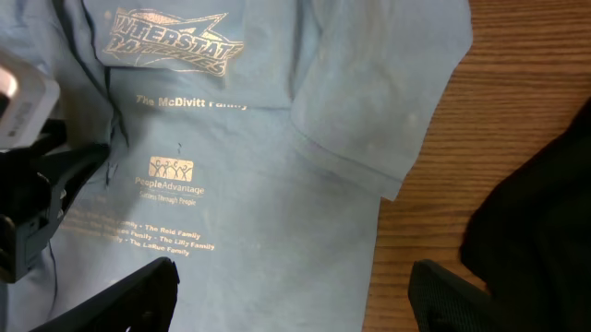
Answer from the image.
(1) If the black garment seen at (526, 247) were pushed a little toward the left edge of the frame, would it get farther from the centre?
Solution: no
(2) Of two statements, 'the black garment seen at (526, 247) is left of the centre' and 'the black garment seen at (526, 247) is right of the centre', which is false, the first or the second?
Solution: the first
